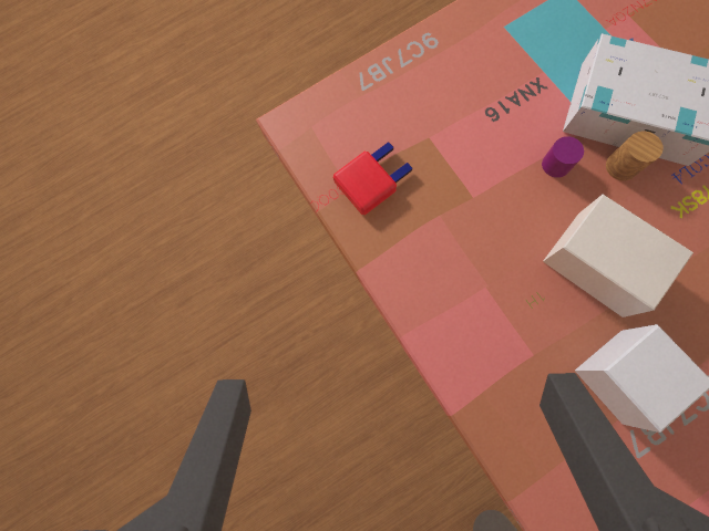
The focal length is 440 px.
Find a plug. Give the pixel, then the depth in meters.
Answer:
(369, 179), 0.319 meters

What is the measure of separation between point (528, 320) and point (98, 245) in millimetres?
1276

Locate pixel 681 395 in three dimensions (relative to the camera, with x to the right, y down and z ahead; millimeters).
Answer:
(183, 73, 246)

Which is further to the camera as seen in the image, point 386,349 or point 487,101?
point 386,349

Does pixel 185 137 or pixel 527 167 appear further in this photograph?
pixel 185 137

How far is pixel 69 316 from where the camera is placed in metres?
1.209

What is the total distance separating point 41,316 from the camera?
121.4cm

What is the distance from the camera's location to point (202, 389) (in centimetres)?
113.9

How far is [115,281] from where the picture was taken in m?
1.224

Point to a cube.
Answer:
[644, 377]

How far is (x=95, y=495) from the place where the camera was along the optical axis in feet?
3.596

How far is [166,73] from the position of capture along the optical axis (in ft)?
4.502

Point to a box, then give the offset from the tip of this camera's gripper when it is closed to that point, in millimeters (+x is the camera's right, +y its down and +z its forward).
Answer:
(643, 97), offset (184, -148, 180)

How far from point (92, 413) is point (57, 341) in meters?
0.224

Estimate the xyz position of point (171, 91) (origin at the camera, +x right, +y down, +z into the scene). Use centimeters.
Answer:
(-56.3, -53.6, 135.6)

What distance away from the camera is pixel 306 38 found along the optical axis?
136.9 centimetres

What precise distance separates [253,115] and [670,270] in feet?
4.085

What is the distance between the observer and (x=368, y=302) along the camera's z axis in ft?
3.818

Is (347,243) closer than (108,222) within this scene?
Yes

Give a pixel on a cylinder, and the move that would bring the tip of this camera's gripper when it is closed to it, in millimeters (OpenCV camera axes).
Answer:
[563, 156], offset (133, -110, 186)

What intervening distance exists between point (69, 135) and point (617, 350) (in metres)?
1.553

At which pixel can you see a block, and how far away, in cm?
[618,258], 27.1 cm
